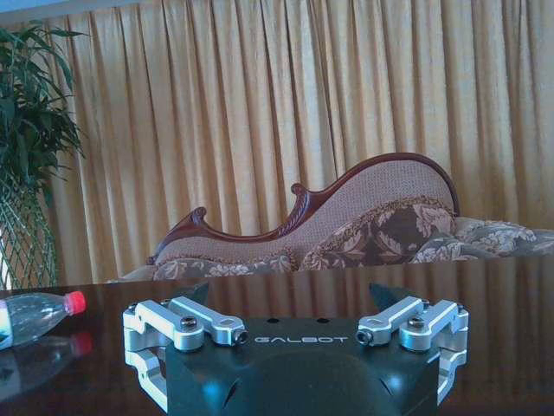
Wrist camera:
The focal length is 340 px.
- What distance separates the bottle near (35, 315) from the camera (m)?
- The camera is separated from the bottle near (35, 315) by 0.44 metres.
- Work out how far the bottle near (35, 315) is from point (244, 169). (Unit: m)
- The bottle near (35, 315) and point (244, 169) sit about 1.97 metres from each other.
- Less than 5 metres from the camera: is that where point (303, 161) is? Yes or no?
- yes
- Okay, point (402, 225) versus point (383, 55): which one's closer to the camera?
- From the camera's viewpoint, the closer of point (402, 225) and point (383, 55) is point (402, 225).
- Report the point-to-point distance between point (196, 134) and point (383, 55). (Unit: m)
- The real-world distance between point (196, 134) and point (383, 55) is approximately 1.37 metres.
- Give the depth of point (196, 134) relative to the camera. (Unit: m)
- From the viewpoint of this photo, point (196, 134) is 2.39 metres away.
